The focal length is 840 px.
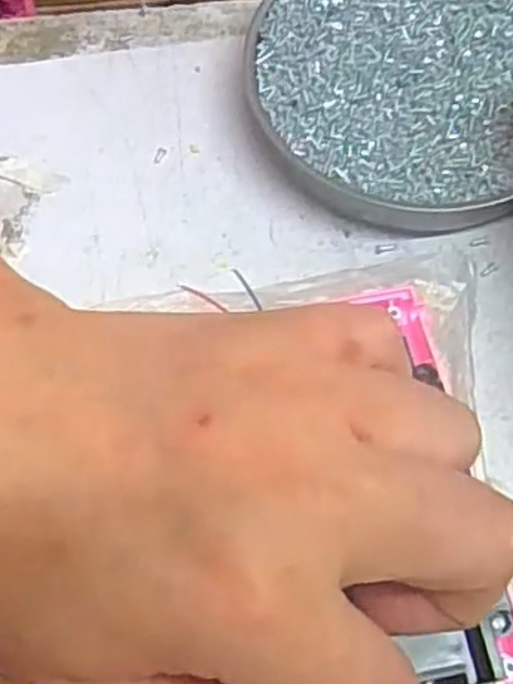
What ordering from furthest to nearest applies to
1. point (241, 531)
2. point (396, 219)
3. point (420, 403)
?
1. point (396, 219)
2. point (420, 403)
3. point (241, 531)

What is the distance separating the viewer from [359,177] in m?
0.310

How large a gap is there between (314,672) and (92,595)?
0.141 feet

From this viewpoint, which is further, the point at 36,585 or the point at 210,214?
the point at 210,214

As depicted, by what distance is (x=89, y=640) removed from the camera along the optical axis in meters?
0.156

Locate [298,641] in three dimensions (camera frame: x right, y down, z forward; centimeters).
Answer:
(0.8, 5.4, 15.8)

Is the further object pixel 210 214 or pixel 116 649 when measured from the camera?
pixel 210 214

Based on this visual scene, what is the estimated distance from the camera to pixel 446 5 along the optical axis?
1.102 feet

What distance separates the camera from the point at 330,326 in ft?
0.636

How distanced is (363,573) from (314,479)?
0.022m

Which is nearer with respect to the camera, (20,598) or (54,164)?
(20,598)

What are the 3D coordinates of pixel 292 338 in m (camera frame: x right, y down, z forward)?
(0.008, -0.001, 0.188)

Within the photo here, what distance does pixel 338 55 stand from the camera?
328 mm

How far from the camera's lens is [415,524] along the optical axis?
0.550ft

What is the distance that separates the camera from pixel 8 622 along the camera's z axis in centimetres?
15.8

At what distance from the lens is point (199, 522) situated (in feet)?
0.507

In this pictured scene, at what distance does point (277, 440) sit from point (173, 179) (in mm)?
189

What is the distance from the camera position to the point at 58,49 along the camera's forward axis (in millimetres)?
357

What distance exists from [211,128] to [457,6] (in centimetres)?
11.4

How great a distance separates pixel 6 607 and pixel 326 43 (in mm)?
251

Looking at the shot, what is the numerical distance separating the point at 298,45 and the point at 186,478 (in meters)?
0.222

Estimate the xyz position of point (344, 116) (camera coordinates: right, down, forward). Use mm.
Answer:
(35, -88, 322)

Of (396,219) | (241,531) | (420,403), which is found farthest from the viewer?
(396,219)
